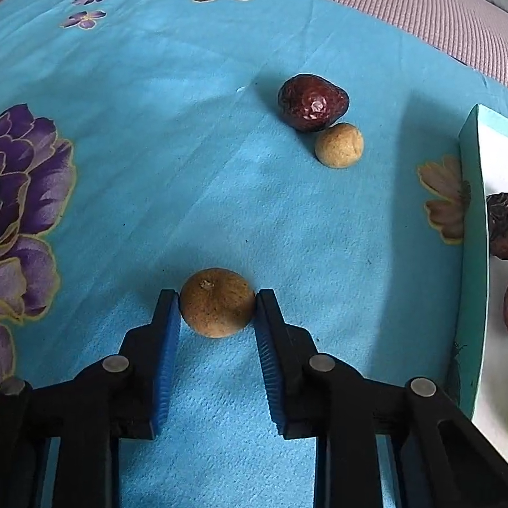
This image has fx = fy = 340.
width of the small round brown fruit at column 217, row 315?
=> 2.5 cm
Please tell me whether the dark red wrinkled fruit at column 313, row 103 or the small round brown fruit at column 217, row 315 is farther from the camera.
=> The dark red wrinkled fruit
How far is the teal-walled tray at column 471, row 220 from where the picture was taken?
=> 13.2 cm
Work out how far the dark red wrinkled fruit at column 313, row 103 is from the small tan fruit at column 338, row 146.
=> 2.8 cm
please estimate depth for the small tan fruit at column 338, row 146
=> 15.8 cm
